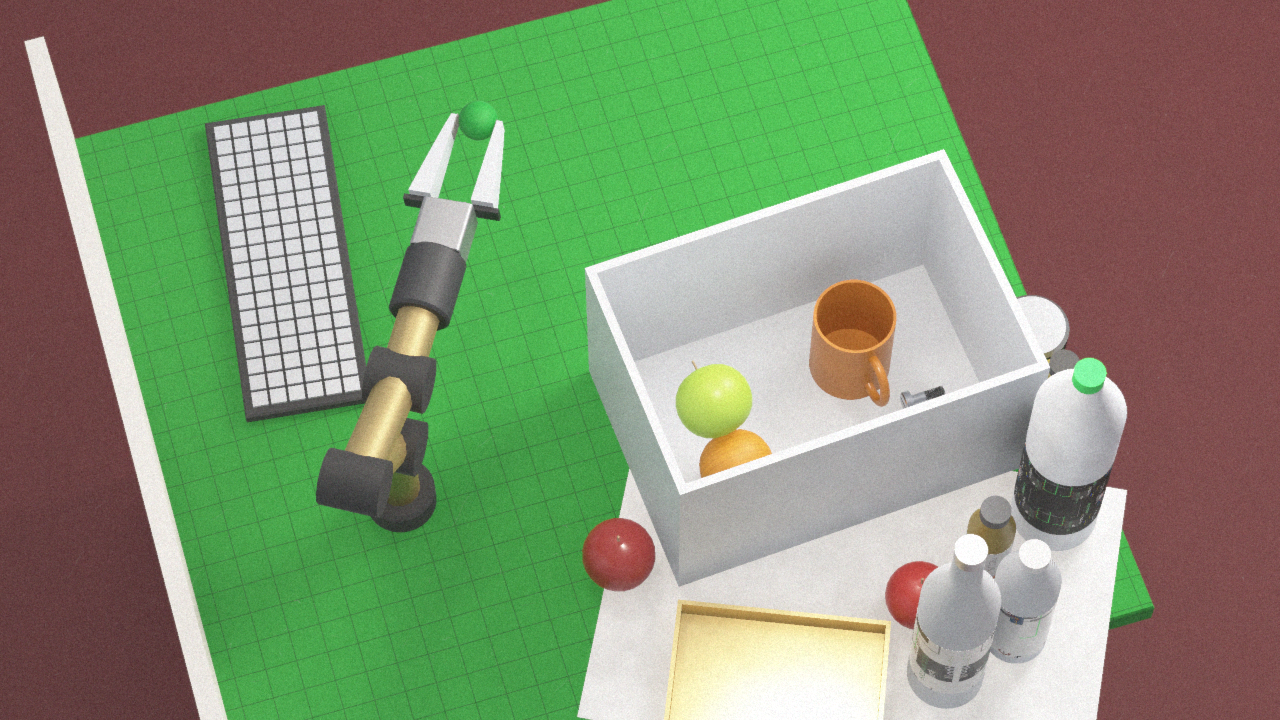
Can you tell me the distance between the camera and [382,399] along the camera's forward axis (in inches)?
122.73

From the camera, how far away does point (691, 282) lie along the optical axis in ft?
10.81

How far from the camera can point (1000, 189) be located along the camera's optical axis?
446.5 centimetres

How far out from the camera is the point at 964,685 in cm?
318.1

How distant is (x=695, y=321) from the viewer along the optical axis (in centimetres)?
337.4

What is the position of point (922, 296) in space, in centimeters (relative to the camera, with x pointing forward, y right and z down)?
(343.6, 29.5, -6.6)

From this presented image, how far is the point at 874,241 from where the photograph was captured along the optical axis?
11.041 ft

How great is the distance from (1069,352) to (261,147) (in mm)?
895

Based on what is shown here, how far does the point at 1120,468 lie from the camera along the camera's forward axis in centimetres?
427.3

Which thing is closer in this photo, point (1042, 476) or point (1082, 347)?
point (1042, 476)

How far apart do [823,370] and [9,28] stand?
170.3 centimetres

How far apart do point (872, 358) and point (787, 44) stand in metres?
0.45

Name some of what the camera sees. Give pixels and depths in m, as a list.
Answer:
- bolt (920,396): 3.364 m
- bottle (954,628): 3.059 m

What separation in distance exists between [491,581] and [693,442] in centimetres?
25.4

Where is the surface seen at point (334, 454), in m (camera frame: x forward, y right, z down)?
(3.058, -0.284, 0.088)

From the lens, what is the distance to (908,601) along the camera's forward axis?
3.22 metres

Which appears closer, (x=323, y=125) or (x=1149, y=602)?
(x=1149, y=602)

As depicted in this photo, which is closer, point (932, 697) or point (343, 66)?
point (932, 697)
